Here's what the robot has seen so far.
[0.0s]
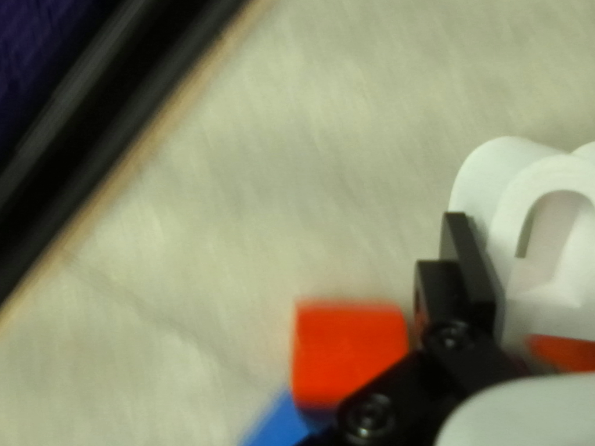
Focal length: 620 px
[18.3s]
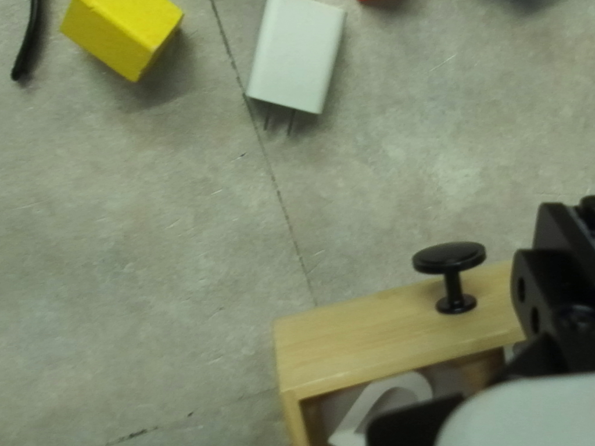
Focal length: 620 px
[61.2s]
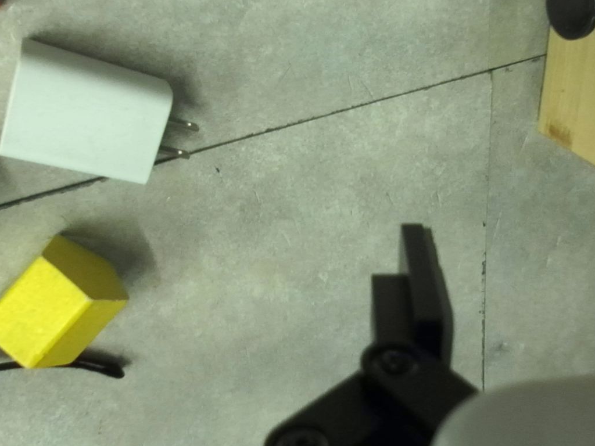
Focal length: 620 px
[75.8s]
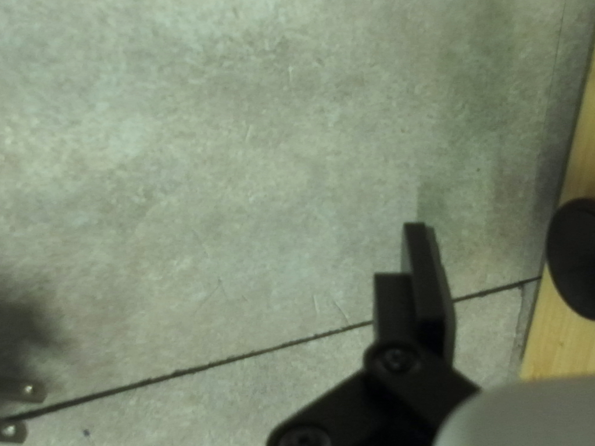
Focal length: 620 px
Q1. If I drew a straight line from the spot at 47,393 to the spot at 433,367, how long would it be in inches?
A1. 3.9

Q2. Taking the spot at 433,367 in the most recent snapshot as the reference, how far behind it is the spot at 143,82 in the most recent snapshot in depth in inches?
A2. 1.5

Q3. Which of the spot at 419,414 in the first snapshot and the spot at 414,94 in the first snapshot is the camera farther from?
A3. spot at 414,94 in the first snapshot

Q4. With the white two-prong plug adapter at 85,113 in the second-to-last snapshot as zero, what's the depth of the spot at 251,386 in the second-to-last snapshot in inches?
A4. 5.1

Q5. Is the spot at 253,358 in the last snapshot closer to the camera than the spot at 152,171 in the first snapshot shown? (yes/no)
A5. yes

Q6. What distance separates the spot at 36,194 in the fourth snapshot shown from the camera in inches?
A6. 5.7

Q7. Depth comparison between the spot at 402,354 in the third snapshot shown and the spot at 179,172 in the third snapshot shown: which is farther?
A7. spot at 179,172 in the third snapshot shown

